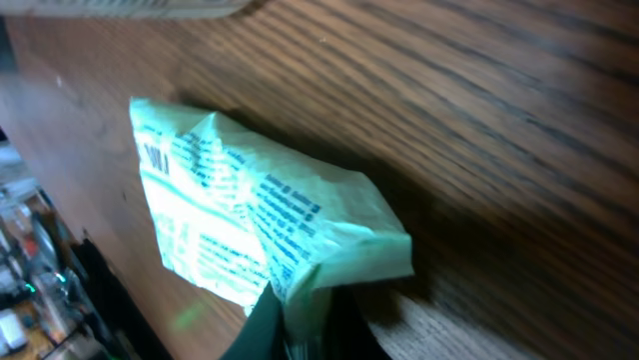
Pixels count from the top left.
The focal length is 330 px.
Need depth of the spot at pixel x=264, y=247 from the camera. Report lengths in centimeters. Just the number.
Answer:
7.7
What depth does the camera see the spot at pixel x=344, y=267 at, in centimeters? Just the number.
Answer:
6.6
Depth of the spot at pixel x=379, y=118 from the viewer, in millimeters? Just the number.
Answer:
81
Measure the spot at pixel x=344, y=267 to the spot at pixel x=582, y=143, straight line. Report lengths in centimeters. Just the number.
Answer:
4.9
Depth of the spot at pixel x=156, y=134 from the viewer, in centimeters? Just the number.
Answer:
10.9
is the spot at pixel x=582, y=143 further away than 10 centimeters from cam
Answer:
nope
